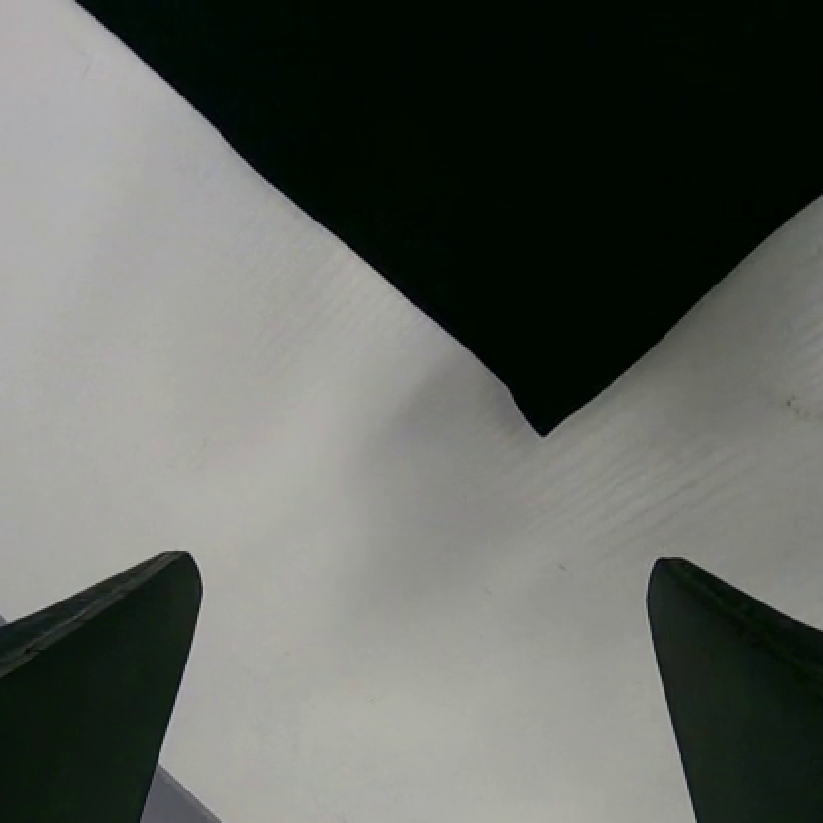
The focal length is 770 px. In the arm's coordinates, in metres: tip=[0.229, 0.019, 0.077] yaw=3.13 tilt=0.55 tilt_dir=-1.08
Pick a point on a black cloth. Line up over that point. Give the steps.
Black cloth: pixel (558, 172)
Where the gripper would land: (501, 455)
Offset right in the image ≈ 0.012 m
Offset up in the image ≈ 0.071 m
Image right, in the arm's axes = (cos(yaw), sin(yaw)) = (cos(3.13), sin(3.13)) = (-1.000, 0.012)
Image up, in the arm's axes = (-sin(yaw), cos(yaw)) = (-0.012, -1.000)
Move = offset right · image right + offset up · image up = 0.012 · (-1.000, 0.012) + 0.071 · (-0.012, -1.000) = (-0.013, -0.071) m
Target = tip + move = (0.229, 0.019) + (-0.013, -0.071) = (0.216, -0.052) m
Distance to move = √((-0.013)² + (-0.071)²) = 0.072 m
Lined up already (within 0.02 m)? 0.072 ≥ 0.02, so no
